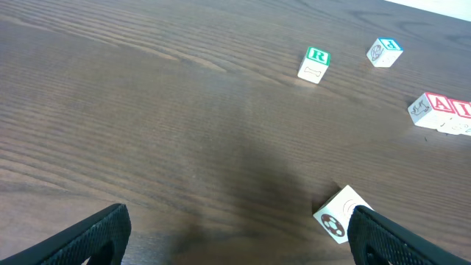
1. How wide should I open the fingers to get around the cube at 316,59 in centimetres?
3.1 cm
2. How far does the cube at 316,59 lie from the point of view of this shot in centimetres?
29.1 cm
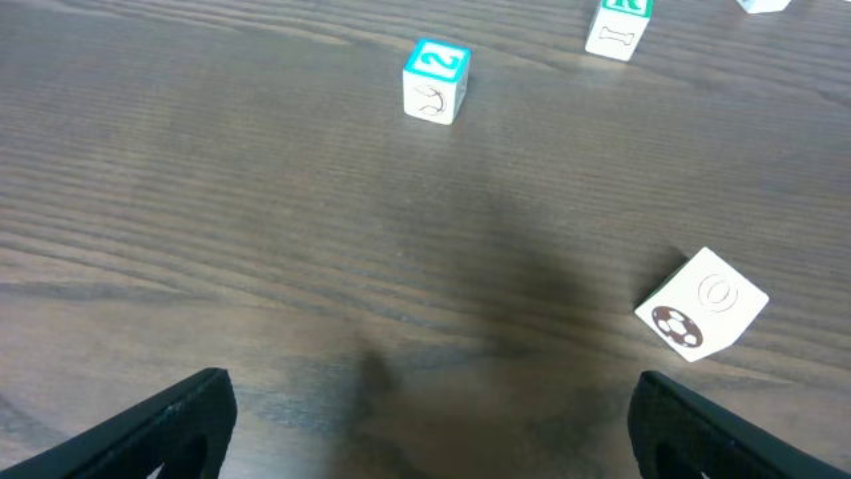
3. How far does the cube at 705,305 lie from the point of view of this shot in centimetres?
16.6 cm
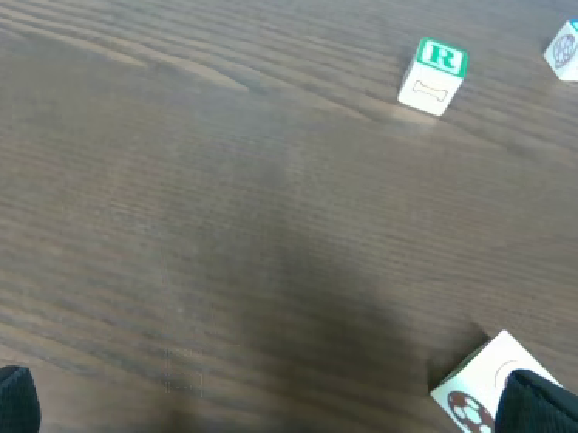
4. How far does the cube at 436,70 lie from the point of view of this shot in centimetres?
28.8 cm
